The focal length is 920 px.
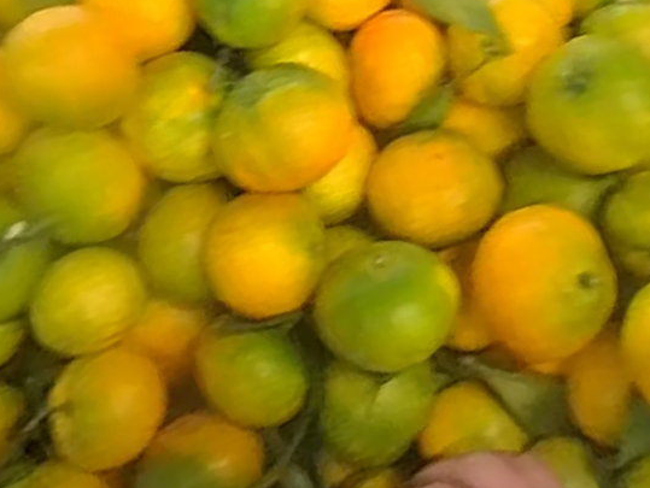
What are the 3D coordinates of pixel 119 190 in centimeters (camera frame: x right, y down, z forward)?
(-9.1, -2.4, 41.8)

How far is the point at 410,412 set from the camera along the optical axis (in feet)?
1.319

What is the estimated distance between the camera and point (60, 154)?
40.5 cm

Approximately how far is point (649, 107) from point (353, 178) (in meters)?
0.137

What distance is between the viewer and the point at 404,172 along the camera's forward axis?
0.413 m

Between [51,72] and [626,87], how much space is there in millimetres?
241

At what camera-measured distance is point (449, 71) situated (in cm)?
43.9

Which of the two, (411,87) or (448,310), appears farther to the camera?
(411,87)

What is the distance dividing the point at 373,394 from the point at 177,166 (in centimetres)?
13.2

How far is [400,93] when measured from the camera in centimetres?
42.5

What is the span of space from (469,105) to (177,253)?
155 millimetres

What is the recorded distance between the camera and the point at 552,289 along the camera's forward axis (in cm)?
36.3

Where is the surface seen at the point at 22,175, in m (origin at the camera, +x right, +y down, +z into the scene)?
(-0.132, -0.031, 0.414)

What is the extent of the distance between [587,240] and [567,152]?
43 mm

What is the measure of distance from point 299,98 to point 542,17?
0.451 ft

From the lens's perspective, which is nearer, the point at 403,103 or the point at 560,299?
the point at 560,299

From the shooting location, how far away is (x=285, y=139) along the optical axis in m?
0.371

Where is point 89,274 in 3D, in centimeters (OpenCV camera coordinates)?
(-10.1, 1.2, 41.1)

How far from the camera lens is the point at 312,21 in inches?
16.92

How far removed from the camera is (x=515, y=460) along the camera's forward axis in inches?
14.54
